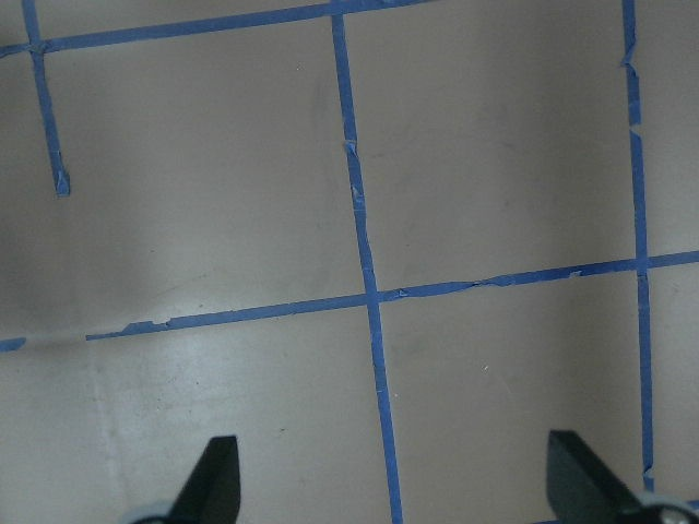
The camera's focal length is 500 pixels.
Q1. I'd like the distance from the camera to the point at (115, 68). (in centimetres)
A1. 40.6 centimetres

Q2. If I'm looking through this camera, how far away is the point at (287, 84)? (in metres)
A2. 0.412 metres

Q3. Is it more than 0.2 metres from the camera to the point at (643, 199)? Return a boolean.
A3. true

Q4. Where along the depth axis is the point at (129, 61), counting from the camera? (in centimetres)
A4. 40.6 centimetres

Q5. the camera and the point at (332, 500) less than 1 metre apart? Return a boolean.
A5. true

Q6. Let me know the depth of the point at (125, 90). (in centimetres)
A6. 40.9 centimetres

